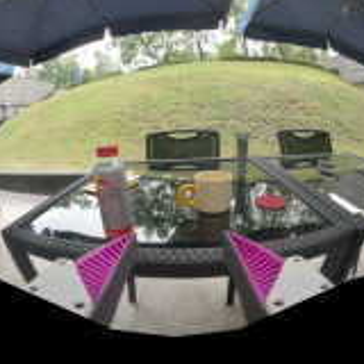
[INFO] the yellow mug near (213, 192) depth estimate: 44 centimetres.
[INFO] the red bowl near (271, 201)/the grassy slope near (194, 103) closer to camera: The red bowl.
[INFO] distance the point at (126, 66) to the red bowl near (271, 201): 555 centimetres.
